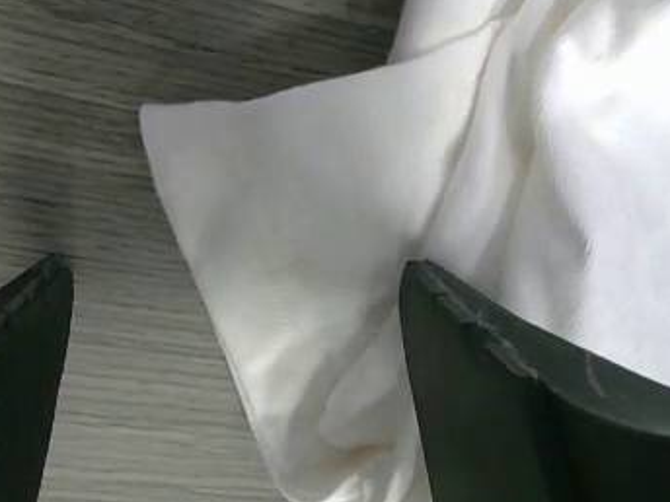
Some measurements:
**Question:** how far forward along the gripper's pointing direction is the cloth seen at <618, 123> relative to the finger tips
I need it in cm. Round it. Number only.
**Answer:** 2

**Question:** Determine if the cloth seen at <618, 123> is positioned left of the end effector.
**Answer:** Nope

